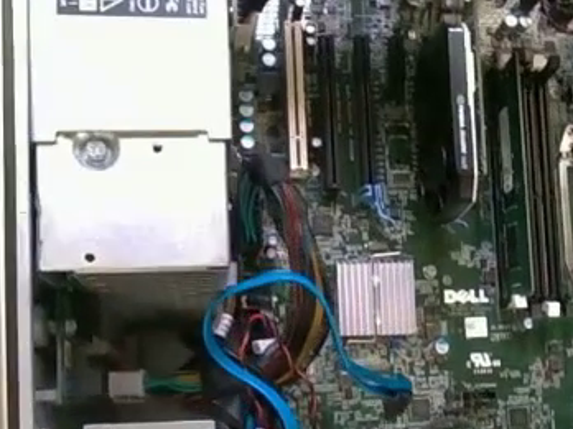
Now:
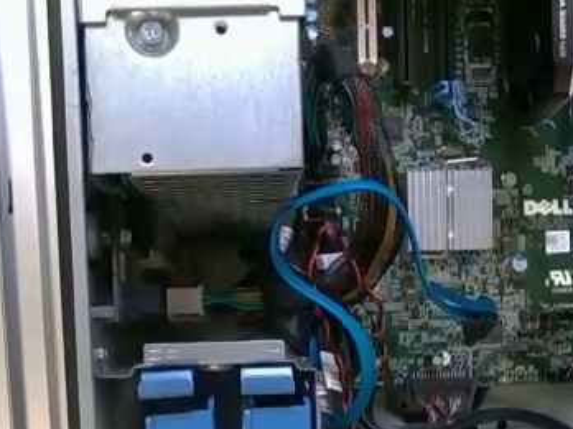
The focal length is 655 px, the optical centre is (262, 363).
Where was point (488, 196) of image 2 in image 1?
[411, 286]
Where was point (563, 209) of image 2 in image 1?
[480, 298]
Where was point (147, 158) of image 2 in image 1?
[89, 258]
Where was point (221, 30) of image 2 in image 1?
[157, 149]
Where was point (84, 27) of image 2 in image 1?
[36, 144]
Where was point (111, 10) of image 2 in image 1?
[60, 131]
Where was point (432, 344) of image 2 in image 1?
[365, 422]
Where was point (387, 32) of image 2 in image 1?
[316, 142]
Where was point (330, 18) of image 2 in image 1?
[266, 129]
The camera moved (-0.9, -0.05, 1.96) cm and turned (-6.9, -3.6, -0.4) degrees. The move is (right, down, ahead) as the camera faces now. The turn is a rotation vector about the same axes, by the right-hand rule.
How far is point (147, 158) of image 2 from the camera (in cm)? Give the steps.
Same point in image 1: (89, 258)
Lens distortion: small
Corrected for the turn = (89, 258) rotated by (6.9, 3.6, 0.4) degrees = (129, 176)
Disparity in x = 129 − 147 = -18 px
Pixels from centre = 129 − 262 = -133 px
Depth = (focal length × move right − pixels from centre × move ahead) ÷ disparity = (655 × (-0.9) − (-133) × 1.96) ÷ (-18) = (-589.5 − (-260.68)) ÷ (-18) = -328.82 ÷ (-18) = 18.3 cm
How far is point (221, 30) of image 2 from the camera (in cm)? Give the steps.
Same point in image 1: (157, 149)
Lens distortion: small
Corrected for the turn = (157, 149) rotated by (6.9, 3.6, 0.4) degrees = (197, 59)
Disparity in y = 59 − 30 = 29 px
Pixels from centre = 59 − 363 = -304 px
Depth = (focal length × move down − pixels from centre × move ahead) ÷ disparity = (655 × (-0.05) − (-304) × 1.96) ÷ 29 = (-32.75 − (-595.84)) ÷ 29 = 563.09 ÷ 29 = 19.4 cm
